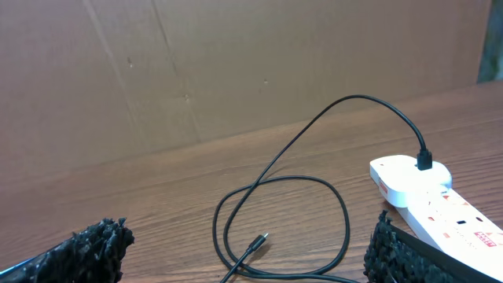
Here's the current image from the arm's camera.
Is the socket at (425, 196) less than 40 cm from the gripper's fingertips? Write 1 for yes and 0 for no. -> 1
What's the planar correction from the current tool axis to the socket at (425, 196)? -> right by 19.1 cm / down by 9.8 cm
